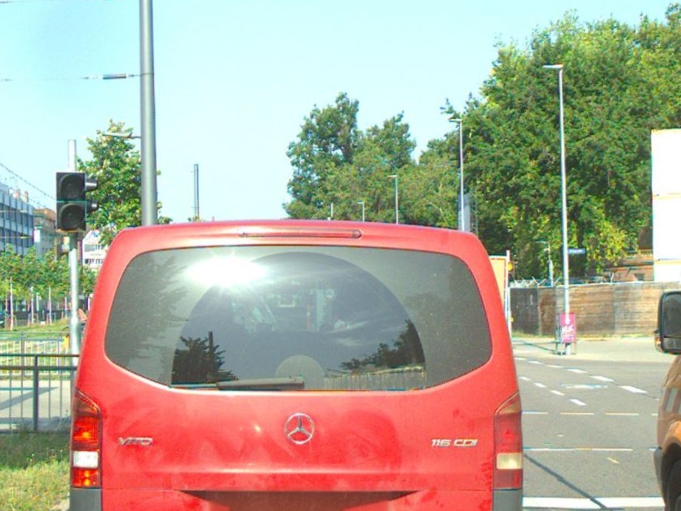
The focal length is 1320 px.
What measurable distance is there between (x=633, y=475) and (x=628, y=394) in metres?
11.4

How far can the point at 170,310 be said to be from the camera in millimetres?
4962

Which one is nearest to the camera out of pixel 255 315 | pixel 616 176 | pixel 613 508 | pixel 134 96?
pixel 255 315

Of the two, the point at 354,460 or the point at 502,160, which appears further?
the point at 502,160

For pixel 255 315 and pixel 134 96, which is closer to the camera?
pixel 255 315

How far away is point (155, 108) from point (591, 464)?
14.7 meters

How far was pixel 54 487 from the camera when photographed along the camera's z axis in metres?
10.1

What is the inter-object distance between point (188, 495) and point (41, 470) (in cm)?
679

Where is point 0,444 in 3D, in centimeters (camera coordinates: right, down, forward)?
(-343, 182, 1314)

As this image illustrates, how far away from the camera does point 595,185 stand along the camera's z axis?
74081 mm

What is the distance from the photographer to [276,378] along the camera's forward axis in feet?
16.5

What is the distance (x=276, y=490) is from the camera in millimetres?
4922

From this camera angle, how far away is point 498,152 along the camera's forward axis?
243 feet

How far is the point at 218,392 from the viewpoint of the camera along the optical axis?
4.84 meters

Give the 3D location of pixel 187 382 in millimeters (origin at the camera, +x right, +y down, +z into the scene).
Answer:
(-574, 454, 4918)

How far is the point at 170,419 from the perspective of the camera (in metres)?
4.94

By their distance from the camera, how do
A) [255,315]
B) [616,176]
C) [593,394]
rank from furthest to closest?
[616,176] > [593,394] > [255,315]

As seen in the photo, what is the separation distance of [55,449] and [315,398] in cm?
895

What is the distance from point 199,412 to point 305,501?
0.52m

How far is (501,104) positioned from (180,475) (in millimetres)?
76794

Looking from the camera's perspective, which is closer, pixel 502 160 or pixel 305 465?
pixel 305 465

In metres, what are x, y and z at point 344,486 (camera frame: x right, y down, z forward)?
(0.02, 0.83, 4.93)

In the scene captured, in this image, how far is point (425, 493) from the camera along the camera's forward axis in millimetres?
4984
